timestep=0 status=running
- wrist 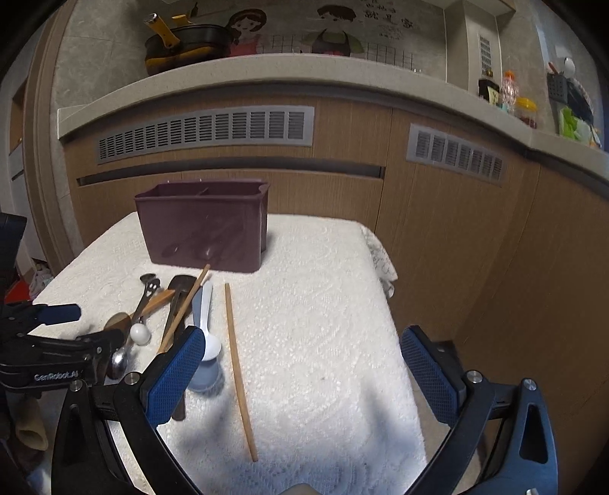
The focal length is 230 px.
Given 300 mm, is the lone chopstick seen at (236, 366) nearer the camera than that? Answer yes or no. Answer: yes
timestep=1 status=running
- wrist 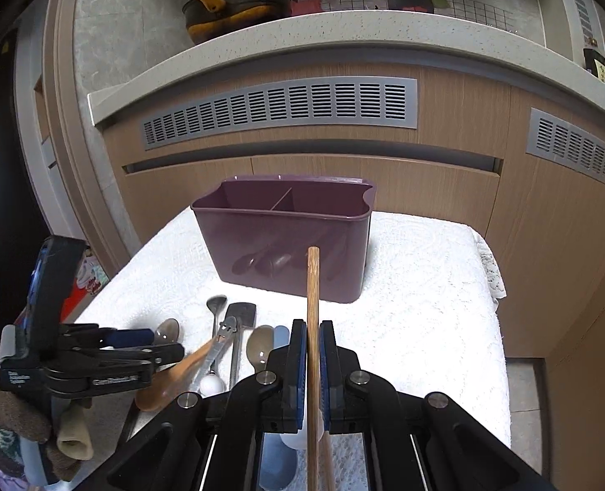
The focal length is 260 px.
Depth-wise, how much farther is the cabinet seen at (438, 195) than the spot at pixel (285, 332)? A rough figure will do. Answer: approximately 138 mm
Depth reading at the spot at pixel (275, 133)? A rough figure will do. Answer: approximately 405 mm
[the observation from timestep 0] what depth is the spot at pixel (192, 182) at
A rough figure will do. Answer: approximately 309 mm
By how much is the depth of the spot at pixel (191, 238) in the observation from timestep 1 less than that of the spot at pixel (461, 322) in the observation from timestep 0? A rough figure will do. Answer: 239 mm
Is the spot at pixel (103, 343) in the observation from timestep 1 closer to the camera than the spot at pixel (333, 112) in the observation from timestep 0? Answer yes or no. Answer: yes
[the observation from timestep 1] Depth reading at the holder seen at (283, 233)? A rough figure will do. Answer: approximately 230 mm
